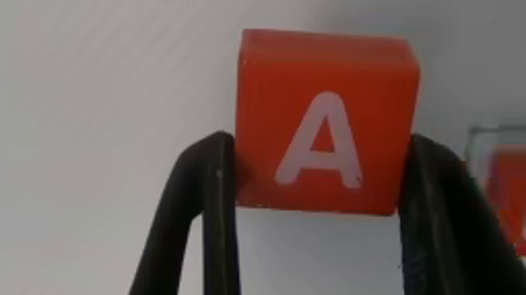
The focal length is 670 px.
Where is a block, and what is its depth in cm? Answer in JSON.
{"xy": [324, 83], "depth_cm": 11.2}
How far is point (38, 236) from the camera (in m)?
0.219
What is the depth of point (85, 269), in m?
0.225
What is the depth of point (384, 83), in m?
0.111
